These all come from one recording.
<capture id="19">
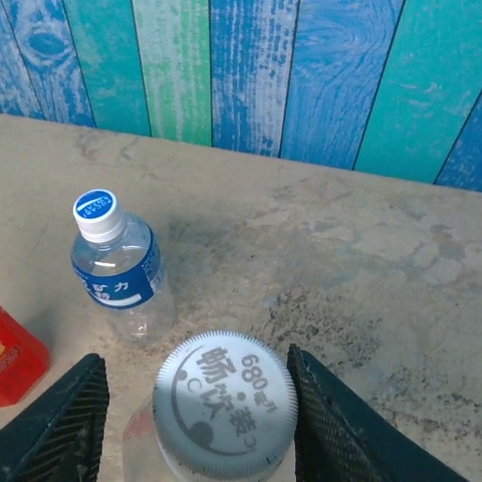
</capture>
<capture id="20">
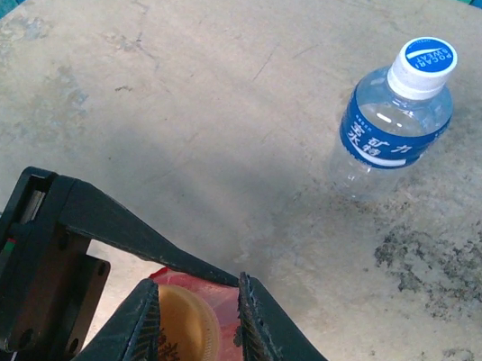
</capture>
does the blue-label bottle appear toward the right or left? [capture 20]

right

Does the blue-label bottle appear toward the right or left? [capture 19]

left

